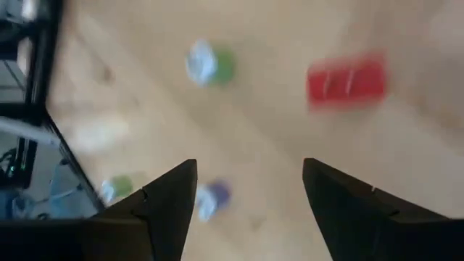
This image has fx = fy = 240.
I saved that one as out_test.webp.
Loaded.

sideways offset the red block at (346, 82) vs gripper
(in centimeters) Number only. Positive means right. 6.2
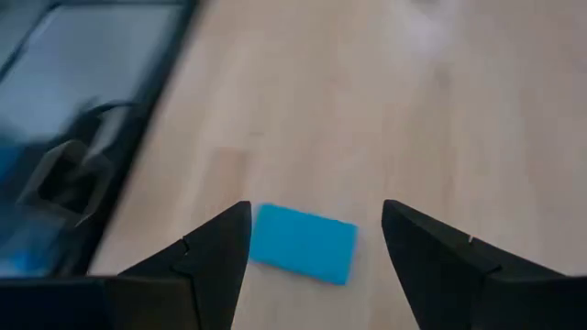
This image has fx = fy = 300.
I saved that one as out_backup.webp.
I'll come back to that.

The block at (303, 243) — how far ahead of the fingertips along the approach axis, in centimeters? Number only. 5.5
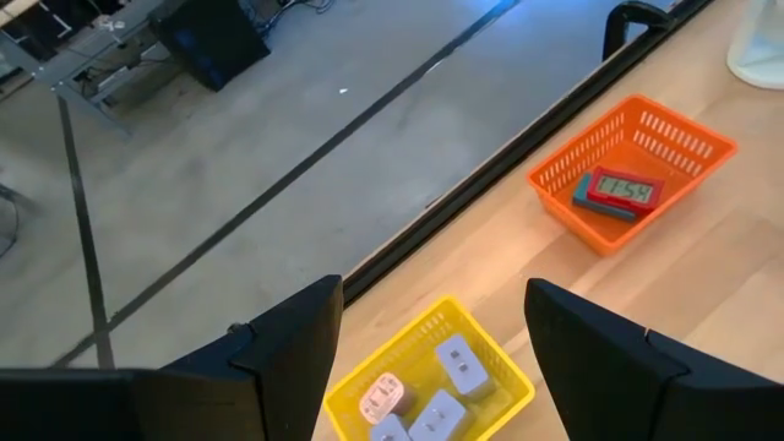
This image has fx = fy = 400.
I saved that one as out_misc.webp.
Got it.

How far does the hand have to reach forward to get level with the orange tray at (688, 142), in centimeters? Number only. 29.3
